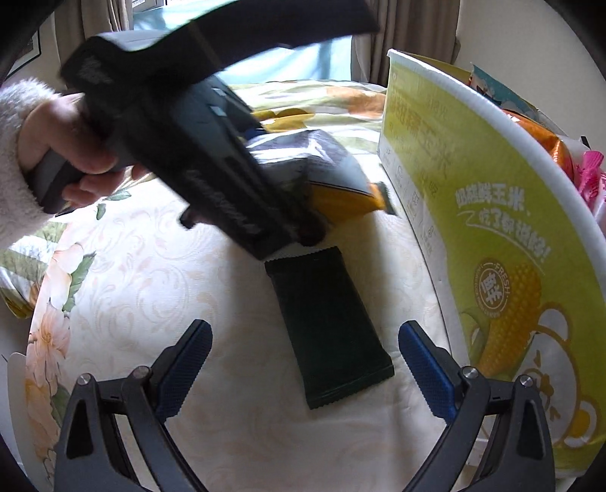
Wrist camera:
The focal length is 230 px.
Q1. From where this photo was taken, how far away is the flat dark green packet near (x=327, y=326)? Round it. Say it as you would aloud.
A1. Thirteen centimetres

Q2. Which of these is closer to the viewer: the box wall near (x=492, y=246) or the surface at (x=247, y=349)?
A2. The box wall near (x=492, y=246)

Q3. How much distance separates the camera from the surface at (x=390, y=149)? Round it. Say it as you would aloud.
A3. Nineteen centimetres

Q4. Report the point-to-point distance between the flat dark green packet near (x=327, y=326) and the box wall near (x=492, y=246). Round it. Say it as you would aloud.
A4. Ten centimetres

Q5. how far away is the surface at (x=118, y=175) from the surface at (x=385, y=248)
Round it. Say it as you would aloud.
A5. Eighteen centimetres

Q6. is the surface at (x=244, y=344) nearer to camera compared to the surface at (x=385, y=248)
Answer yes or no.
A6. Yes

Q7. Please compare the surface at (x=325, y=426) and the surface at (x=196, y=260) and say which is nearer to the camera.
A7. The surface at (x=325, y=426)

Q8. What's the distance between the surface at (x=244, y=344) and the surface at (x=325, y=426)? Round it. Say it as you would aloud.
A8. Seven centimetres

